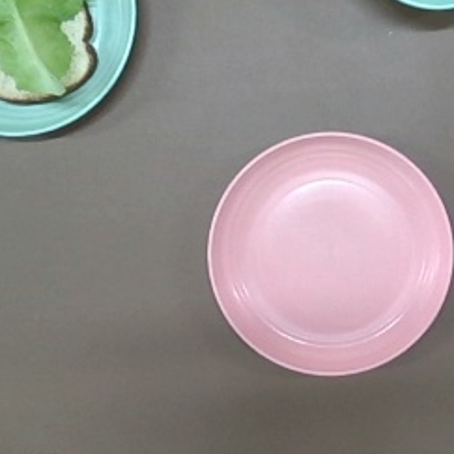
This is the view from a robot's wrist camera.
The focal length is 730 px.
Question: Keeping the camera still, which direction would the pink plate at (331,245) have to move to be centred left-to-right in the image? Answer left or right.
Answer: left

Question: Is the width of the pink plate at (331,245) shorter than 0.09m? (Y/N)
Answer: N

